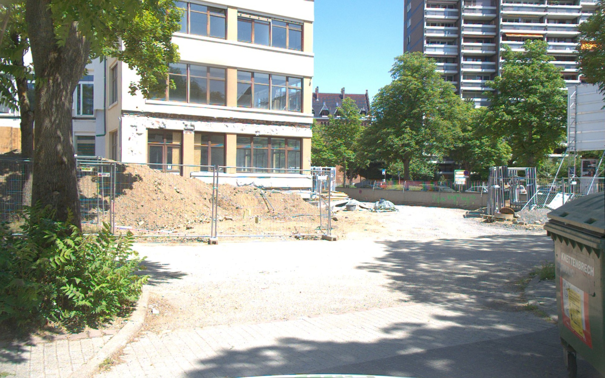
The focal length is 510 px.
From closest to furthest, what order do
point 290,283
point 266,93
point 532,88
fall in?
point 290,283 → point 532,88 → point 266,93

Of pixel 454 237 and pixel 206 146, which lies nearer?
pixel 454 237

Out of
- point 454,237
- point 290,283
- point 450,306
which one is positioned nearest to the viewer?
point 450,306

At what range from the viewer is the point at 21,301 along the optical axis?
495 centimetres

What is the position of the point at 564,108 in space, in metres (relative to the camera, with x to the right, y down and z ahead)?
(16.67, -4.82, 33.02)

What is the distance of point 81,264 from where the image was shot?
5343 millimetres

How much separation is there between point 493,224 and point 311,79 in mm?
19277

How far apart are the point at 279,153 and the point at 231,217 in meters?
15.8

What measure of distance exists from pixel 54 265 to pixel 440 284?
5776 millimetres

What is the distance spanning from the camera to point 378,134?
46.4m

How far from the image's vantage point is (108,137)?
35115mm

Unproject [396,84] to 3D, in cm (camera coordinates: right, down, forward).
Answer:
(780, -842, 4437)

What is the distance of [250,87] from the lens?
1619 inches

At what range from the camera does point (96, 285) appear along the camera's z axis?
5.35 m

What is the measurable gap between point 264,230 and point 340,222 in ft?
18.2

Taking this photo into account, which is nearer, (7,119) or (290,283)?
(290,283)

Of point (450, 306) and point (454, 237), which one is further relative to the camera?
point (454, 237)

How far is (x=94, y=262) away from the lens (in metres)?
5.49

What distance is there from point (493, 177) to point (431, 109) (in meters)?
21.3

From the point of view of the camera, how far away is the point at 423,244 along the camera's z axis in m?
14.3

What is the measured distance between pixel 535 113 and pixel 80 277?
36312 millimetres

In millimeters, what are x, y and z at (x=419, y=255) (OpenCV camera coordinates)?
(2591, 1549, 11791)

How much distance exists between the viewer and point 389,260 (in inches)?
435
